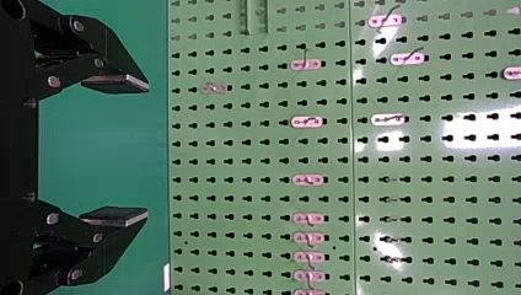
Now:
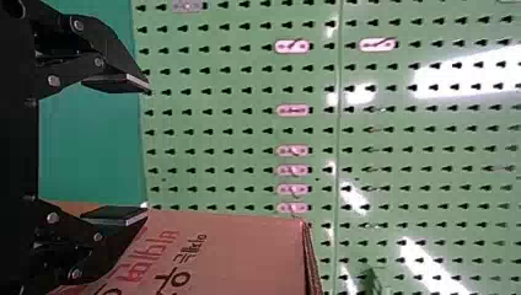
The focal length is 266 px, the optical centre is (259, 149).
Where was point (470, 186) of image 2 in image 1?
out of view
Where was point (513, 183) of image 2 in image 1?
out of view
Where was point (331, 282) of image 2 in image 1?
out of view
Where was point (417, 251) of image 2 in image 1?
out of view
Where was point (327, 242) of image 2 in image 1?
out of view
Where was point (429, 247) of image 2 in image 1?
out of view
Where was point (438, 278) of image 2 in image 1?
out of view
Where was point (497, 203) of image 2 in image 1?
out of view
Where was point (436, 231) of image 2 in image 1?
out of view
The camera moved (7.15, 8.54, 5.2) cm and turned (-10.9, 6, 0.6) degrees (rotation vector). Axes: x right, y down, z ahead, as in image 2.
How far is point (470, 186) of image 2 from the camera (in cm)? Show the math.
In image 1: out of view, so can't triangulate
Depth by eye ≈ 66.0 cm
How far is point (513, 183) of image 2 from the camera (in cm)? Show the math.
In image 1: out of view, so can't triangulate
Depth by eye ≈ 65.0 cm
